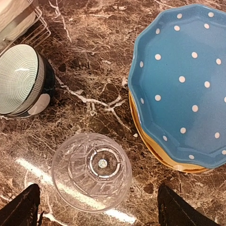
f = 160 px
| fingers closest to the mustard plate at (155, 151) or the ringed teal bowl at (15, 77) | The mustard plate |
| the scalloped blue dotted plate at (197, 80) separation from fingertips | 16.2 centimetres |
